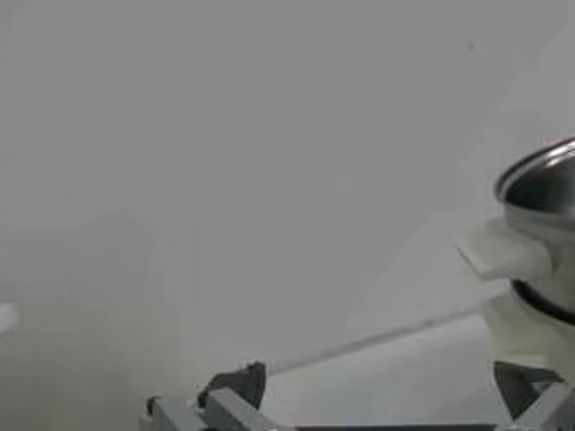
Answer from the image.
[INFO] estimated depth of the surface at [184, 9]: 67.1 cm
[INFO] the surface at [345, 9] observed depth: 65.6 cm
[INFO] the surface at [120, 225] range from camera: 73.2 cm
[INFO] the surface at [419, 122] range from camera: 67.6 cm
[INFO] the surface at [232, 257] camera distance: 73.1 cm
